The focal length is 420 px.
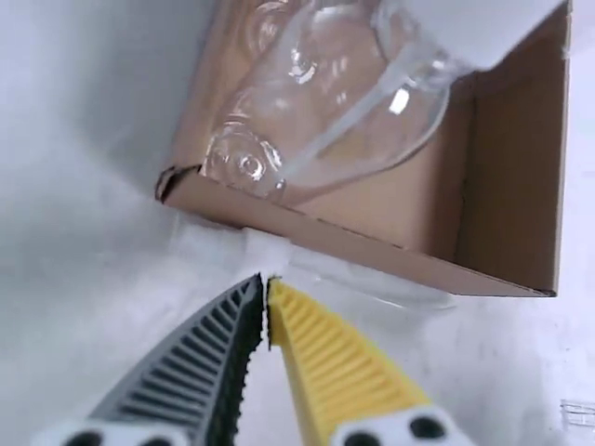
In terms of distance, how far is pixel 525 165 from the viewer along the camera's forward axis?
7.86 inches

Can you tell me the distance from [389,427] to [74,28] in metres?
0.180

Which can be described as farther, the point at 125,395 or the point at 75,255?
the point at 75,255

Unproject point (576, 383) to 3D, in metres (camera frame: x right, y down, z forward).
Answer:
(0.171, 0.098, 0.257)

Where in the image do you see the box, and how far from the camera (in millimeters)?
(372, 255), 178 millimeters

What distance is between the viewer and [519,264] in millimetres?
191

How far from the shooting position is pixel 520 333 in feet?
0.801

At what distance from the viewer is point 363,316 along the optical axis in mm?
200

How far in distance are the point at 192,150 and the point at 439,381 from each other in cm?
16.7

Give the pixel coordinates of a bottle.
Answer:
[324,103]

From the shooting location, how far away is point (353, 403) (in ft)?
0.282

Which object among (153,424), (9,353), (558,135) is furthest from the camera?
(558,135)

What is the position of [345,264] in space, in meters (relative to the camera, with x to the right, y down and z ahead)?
(0.023, 0.019, 0.201)

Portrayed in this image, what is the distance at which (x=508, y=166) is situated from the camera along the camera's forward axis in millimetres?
208

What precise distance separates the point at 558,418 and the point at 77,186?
28.1 centimetres

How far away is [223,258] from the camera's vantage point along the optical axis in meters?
0.175

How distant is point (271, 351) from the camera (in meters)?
0.175

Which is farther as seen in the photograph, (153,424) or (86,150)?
(86,150)

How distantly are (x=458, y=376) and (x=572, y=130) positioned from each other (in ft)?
0.675
